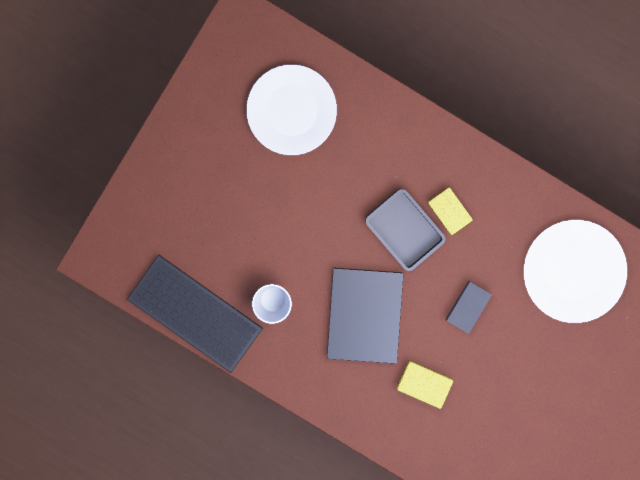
1. At what distance from the camera does the tray at (405, 229) appear (meters)?
3.33 metres
2. At what distance from the camera does the plate at (575, 271) appear (meters)?
3.34 metres
3. At what distance from the camera does the box at (365, 315) appear (meters)?
3.32 metres
